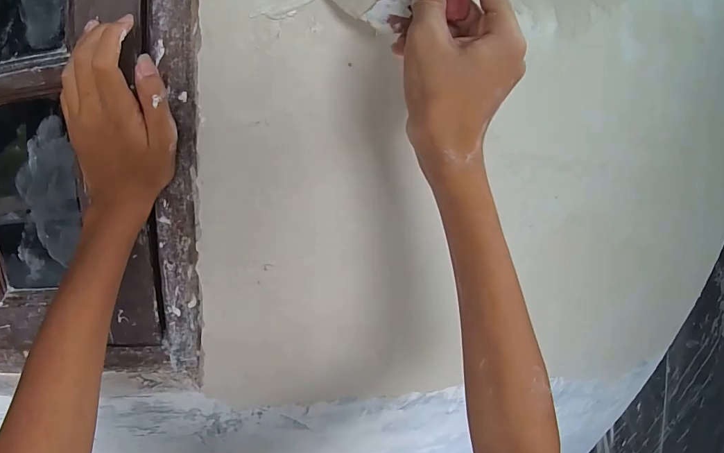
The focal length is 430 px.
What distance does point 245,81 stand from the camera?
276 millimetres

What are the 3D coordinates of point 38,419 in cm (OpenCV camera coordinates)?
(-17.7, 10.3, 16.7)

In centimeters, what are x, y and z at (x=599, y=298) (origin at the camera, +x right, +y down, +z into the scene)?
(34.6, 8.4, 53.7)

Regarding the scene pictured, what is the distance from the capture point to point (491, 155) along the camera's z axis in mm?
362

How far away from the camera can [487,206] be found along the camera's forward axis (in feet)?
0.78

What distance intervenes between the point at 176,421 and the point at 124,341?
0.11 m

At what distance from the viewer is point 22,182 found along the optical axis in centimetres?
28.4

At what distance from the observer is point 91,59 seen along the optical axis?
0.22m

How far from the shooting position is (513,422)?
9.78 inches

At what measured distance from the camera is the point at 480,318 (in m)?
0.25

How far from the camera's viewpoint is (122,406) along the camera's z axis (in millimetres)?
366

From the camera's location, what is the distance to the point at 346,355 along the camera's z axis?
431 mm

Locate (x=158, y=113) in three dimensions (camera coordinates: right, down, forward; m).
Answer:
(-0.134, -0.082, 0.261)

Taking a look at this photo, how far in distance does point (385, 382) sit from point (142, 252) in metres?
0.30

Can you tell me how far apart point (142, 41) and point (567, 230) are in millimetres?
451

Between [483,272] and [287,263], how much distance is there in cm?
17.5

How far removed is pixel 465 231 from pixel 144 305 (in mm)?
304
